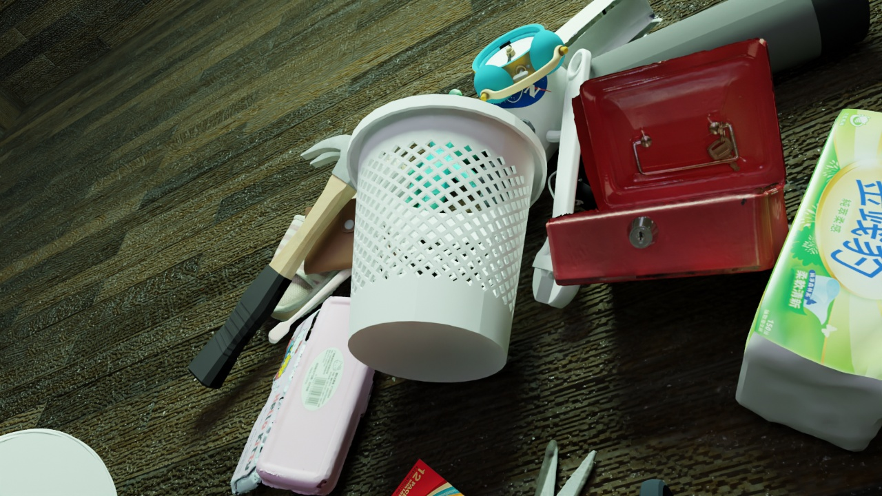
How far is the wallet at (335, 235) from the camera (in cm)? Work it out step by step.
Opposite edges: (351, 199), (346, 269)
Real span parallel to the image plane ≈ 8.2 cm
Span in the image = √((351 - 346)² + (269 - 199)²) = 70 px
Focal length ≈ 630 px
Distance from the camera = focal length · real span / span in the image = 630 · 8.2 / 70 = 73.8 cm
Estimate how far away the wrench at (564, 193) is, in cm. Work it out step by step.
Opposite edges: (572, 55), (559, 307)
Real span parallel to the image plane ≈ 24.1 cm
Span in the image = √((572 - 559)² + (307 - 55)²) = 252 px
Distance from the camera = focal length · real span / span in the image = 630 · 24.1 / 252 = 60.2 cm
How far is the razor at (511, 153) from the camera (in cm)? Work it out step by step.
Opposite edges: (482, 116), (537, 196)
Real span parallel to the image plane ≈ 10.0 cm
Span in the image = √((537 - 482)² + (196 - 116)²) = 97 px
Distance from the camera = focal length · real span / span in the image = 630 · 10.0 / 97 = 64.9 cm
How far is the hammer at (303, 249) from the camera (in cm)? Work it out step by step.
Opposite edges: (351, 135), (215, 388)
Real span parallel to the image plane ≈ 32.9 cm
Span in the image = √((351 - 215)² + (388 - 135)²) = 287 px
Distance from the camera = focal length · real span / span in the image = 630 · 32.9 / 287 = 72.2 cm
